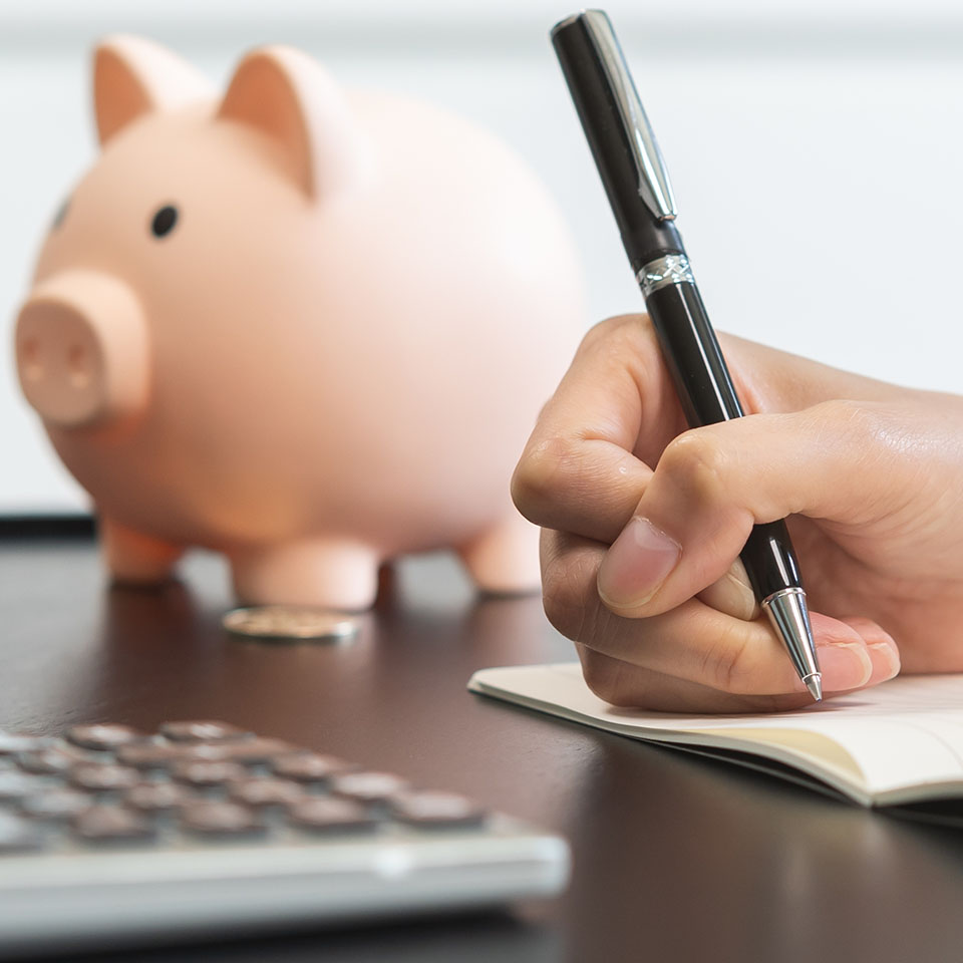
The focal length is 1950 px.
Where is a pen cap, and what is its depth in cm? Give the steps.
Pixel: (618, 134)
Opposite edges: (576, 14), (658, 257)
Apparent span = sqrt((658 - 576)^2 + (257 - 14)^2) = 256 px
True span: about 4.5 cm
Depth = focal length * true span / apparent span = 1950 * 4.5 / 256 = 34.3 cm
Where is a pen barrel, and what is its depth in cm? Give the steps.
Pixel: (711, 408)
Opposite edges: (666, 285), (780, 586)
Apparent span = sqrt((780 - 666)^2 + (586 - 285)^2) = 322 px
True span: about 5.5 cm
Depth = focal length * true span / apparent span = 1950 * 5.5 / 322 = 33.3 cm
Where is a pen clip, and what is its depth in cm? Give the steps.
Pixel: (632, 116)
Opposite edges: (594, 10), (668, 219)
Apparent span = sqrt((668 - 594)^2 + (219 - 10)^2) = 222 px
True span: about 3.9 cm
Depth = focal length * true span / apparent span = 1950 * 3.9 / 222 = 34.3 cm
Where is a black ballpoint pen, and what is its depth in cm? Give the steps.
Pixel: (672, 291)
Opposite edges: (577, 15), (818, 697)
Apparent span = sqrt((818 - 577)^2 + (697 - 15)^2) = 723 px
True span: about 12.6 cm
Depth = focal length * true span / apparent span = 1950 * 12.6 / 723 = 34.0 cm
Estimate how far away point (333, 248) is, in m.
0.479
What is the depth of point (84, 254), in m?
0.503
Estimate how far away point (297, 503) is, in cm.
49.0
